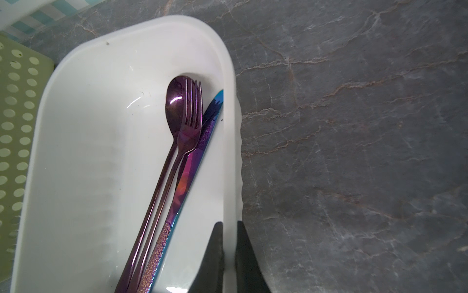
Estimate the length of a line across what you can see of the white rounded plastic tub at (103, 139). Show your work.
Physical size ≈ 19.3 cm
Opposite edges: (126, 28), (126, 258)
Size in the image = 258 − 28 = 230 px
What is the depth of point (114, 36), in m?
0.119
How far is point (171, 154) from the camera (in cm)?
15.6
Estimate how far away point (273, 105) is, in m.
0.140
